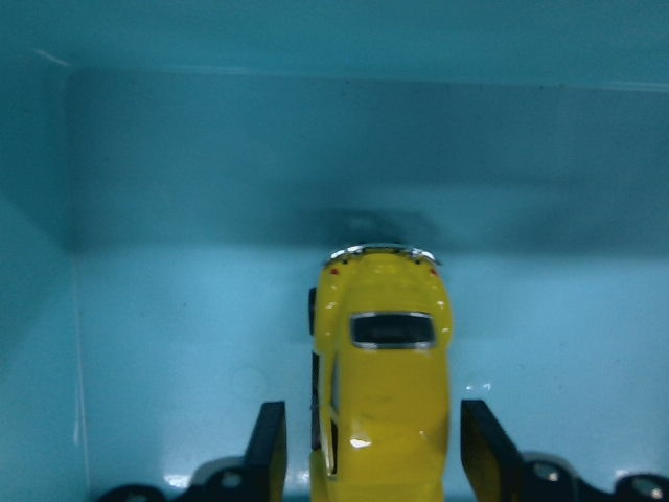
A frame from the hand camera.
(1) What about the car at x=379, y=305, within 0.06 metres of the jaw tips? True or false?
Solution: True.
